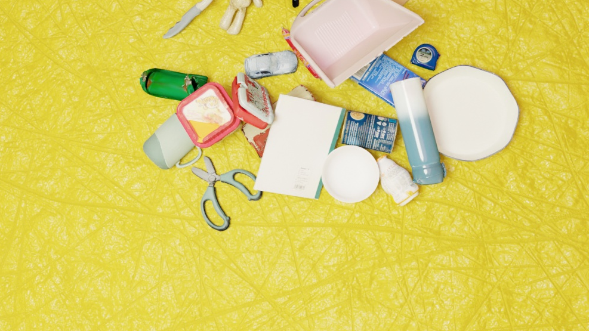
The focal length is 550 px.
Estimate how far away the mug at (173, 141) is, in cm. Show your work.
Edge pixels: (165, 121), (191, 164)
Real span ≈ 11.2 cm
Span in pixels = √((191 − 165)² + (164 − 121)²) = 50 px
Distance from the camera = focal length × real span ÷ span in pixels = 550 × 11.2 ÷ 50 = 123.2 cm
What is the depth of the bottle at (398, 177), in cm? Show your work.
Edge pixels: (378, 158), (411, 200)
Real span ≈ 11.1 cm
Span in pixels = √((411 − 378)² + (200 − 158)²) = 53 px
Distance from the camera = focal length × real span ÷ span in pixels = 550 × 11.1 ÷ 53 = 115.2 cm
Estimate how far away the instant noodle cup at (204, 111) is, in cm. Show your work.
Edge pixels: (184, 129), (231, 99)
Real span ≈ 12.0 cm
Span in pixels = √((231 − 184)² + (129 − 99)²) = 56 px
Distance from the camera = focal length × real span ÷ span in pixels = 550 × 12.0 ÷ 56 = 117.9 cm
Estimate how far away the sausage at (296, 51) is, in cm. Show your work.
Edge pixels: (282, 27), (315, 78)
Real span ≈ 13.6 cm
Span in pixels = √((315 − 282)² + (78 − 27)²) = 61 px
Distance from the camera = focal length × real span ÷ span in pixels = 550 × 13.6 ÷ 61 = 122.6 cm
